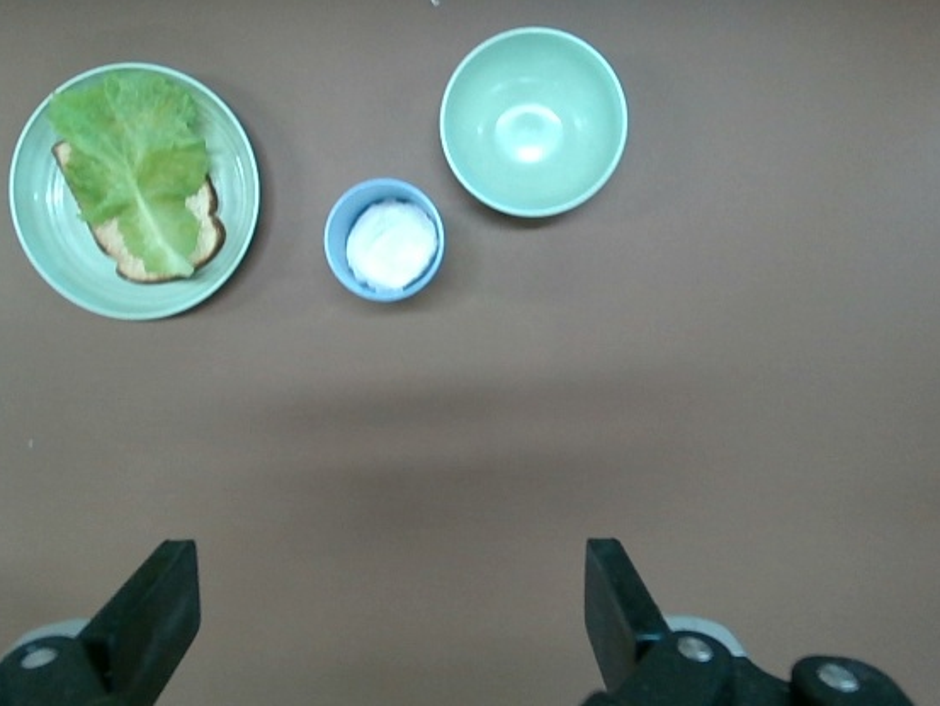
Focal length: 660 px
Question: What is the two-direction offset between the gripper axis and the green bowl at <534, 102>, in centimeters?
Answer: Shift 8.6cm right and 18.8cm up.

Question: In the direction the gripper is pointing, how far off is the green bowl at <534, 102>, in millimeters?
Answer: Around 364mm forward.

